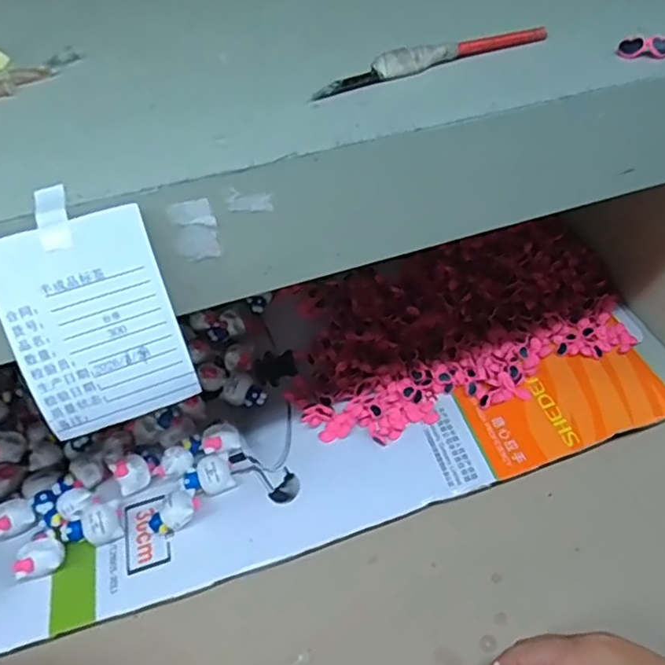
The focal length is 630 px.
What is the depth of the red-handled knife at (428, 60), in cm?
28.6
